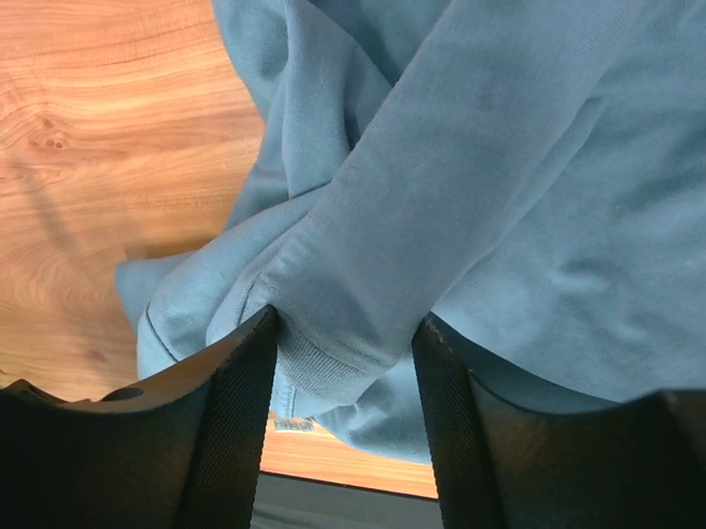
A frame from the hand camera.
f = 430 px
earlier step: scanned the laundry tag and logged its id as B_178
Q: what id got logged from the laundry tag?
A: the laundry tag's id was logged as B_178.
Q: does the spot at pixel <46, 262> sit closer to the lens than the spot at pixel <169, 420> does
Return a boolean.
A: false
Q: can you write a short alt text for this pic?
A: a black gripper reaches around the sleeve of a blue garment lying on a wood-grain surface.
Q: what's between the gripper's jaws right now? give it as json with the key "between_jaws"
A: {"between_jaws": "cuff end of a blue sleeve"}
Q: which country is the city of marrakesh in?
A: marrakesh is in morocco.
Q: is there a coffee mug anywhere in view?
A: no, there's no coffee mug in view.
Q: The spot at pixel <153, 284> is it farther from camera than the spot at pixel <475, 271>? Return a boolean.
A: true
